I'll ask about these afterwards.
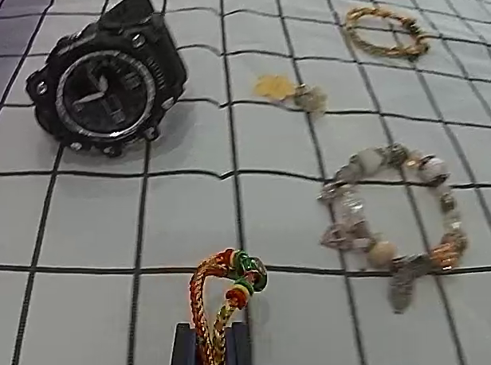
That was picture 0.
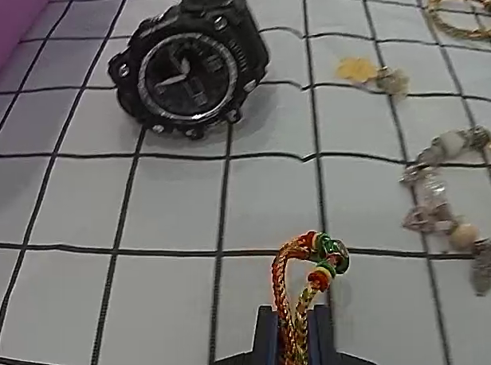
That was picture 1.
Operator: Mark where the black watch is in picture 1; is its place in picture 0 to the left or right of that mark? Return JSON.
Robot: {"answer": "left"}
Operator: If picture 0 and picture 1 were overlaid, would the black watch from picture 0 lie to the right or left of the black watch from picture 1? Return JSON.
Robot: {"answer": "left"}
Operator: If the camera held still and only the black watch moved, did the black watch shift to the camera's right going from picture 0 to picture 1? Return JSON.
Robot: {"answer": "yes"}
